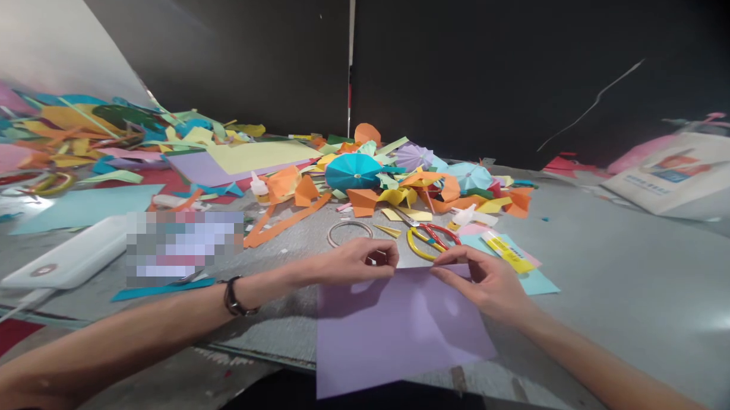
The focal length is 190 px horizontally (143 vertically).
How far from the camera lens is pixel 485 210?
462 millimetres

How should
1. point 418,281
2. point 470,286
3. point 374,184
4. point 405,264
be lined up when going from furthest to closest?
point 374,184 → point 405,264 → point 418,281 → point 470,286

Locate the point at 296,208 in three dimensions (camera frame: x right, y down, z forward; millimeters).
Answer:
(-156, 10, 441)

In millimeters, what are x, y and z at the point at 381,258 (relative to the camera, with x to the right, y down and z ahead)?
(26, 114, 306)

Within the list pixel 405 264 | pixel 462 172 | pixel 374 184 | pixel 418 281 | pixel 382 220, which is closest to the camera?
pixel 418 281

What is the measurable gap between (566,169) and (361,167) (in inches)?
39.29

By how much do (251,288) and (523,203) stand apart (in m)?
0.65

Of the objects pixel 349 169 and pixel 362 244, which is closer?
pixel 362 244

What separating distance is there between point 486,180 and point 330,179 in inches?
16.86

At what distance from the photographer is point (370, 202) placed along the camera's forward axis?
0.44 meters

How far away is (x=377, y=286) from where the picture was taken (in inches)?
10.72

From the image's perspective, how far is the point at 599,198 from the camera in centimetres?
62.7

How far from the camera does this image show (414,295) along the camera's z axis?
0.26 metres

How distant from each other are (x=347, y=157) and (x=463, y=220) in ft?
1.01

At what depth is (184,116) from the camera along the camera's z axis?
27.95 inches

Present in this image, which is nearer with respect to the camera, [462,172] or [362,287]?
[362,287]

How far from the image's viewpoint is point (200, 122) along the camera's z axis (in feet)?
2.26

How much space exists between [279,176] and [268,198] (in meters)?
0.07

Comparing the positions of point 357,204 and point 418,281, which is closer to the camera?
point 418,281

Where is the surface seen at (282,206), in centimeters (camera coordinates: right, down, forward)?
(-18.2, 0.4, 43.4)

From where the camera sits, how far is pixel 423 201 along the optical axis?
0.49m

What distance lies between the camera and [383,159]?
1.858 feet

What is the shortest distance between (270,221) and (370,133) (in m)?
0.55
